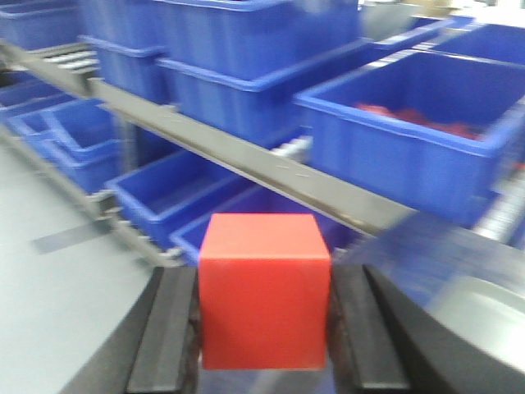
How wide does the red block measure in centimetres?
About 3.5 centimetres
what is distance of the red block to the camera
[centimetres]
About 10.8 centimetres
